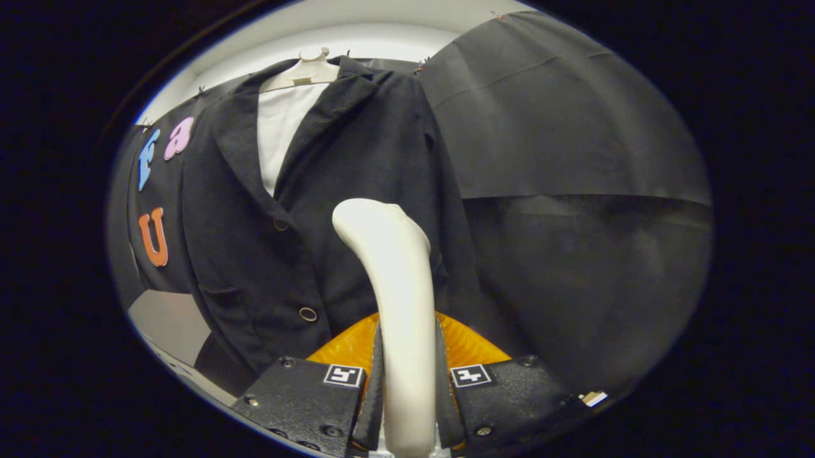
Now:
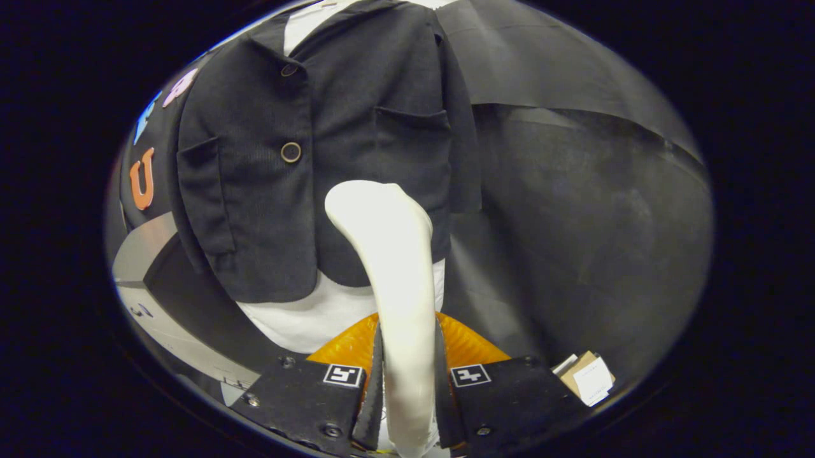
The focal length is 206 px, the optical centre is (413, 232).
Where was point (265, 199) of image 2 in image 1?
[293, 342]
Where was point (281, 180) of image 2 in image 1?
[303, 331]
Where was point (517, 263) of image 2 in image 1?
[525, 341]
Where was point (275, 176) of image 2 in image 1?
[297, 327]
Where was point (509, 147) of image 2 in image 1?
[509, 241]
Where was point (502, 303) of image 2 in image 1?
hidden
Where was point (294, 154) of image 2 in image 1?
[310, 314]
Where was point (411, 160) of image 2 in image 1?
hidden
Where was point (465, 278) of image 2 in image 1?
hidden
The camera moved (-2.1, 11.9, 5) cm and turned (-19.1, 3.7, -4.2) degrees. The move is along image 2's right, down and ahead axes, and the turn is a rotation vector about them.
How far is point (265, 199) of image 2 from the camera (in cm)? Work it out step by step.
Same point in image 1: (293, 342)
Lens distortion: too large to triangulate
Depth ≈ 17.0 cm
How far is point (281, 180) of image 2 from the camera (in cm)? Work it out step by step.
Same point in image 1: (303, 331)
Lens distortion: too large to triangulate
Depth ≈ 17.0 cm
